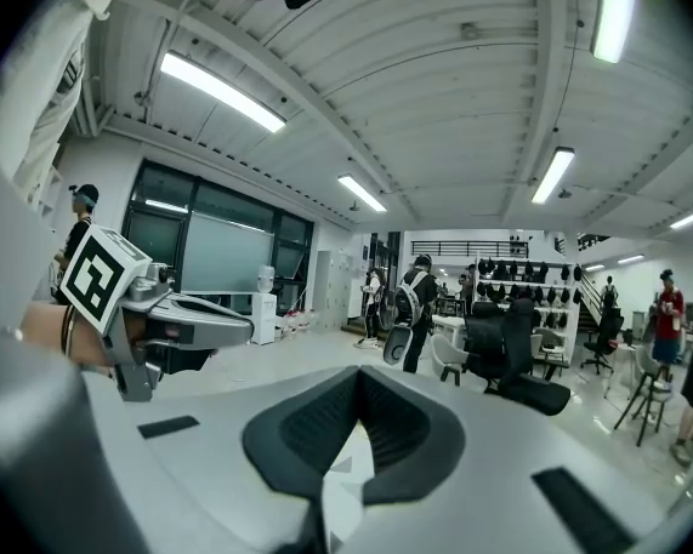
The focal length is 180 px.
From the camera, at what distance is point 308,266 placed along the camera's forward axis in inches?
166.50

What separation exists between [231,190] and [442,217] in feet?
14.22

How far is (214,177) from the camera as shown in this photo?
2418 millimetres

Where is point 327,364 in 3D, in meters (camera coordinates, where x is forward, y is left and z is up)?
(2.463, 0.289, -1.250)

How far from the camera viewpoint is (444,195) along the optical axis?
281.7 centimetres

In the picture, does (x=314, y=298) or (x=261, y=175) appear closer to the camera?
(x=261, y=175)

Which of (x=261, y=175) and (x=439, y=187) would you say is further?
(x=261, y=175)

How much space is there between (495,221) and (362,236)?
135.25 inches

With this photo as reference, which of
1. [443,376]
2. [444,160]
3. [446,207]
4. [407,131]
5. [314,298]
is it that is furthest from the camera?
[314,298]

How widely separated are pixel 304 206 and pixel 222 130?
2.13m

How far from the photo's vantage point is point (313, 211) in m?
3.90

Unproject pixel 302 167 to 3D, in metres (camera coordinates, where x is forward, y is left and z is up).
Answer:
(2.592, 0.703, 1.705)

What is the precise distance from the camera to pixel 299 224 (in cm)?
418.8

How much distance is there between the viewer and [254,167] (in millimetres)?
2617

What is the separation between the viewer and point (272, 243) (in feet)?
11.78

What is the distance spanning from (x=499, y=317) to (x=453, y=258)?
4340 mm

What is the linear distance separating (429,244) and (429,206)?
126.20 inches

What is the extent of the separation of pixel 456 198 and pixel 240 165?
3747 mm

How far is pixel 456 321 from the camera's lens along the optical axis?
232.5 centimetres

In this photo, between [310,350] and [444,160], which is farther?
[310,350]

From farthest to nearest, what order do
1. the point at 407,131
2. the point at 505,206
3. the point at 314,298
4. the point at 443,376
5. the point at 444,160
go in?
the point at 314,298 > the point at 505,206 > the point at 444,160 > the point at 407,131 > the point at 443,376

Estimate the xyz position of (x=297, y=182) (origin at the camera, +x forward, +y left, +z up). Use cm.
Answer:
(307.4, 90.0, 171.7)

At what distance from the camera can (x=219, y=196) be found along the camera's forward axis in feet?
8.99
